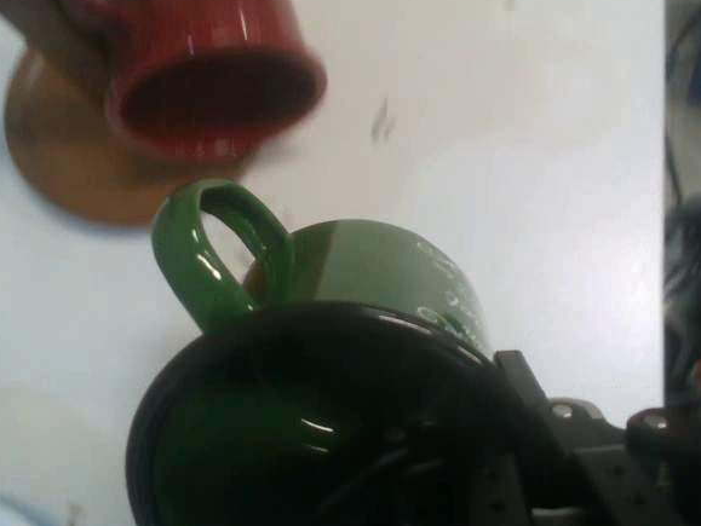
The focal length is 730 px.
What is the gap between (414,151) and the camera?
1.356 ft

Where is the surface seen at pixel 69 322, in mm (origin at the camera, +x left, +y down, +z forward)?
(154, 33, 408)

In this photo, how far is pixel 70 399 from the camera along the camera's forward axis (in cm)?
39.9

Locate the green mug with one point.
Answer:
(323, 381)

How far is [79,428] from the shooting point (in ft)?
1.296

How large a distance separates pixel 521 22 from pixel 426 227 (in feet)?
0.438

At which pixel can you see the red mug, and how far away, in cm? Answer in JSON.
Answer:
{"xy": [210, 68], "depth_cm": 38.5}

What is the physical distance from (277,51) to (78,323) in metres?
0.192

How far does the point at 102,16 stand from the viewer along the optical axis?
1.000 ft

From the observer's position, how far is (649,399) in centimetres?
37.7

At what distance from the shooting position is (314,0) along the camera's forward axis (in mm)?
437

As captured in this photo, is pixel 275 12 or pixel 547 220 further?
pixel 547 220

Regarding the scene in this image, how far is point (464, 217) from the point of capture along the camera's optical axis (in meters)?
0.404

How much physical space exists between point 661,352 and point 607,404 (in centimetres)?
4.0

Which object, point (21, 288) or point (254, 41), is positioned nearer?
point (254, 41)

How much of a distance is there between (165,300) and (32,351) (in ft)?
0.252

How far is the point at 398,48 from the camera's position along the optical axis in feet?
1.401

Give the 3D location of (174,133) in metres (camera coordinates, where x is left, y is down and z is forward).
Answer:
(0.089, -0.066, 0.375)
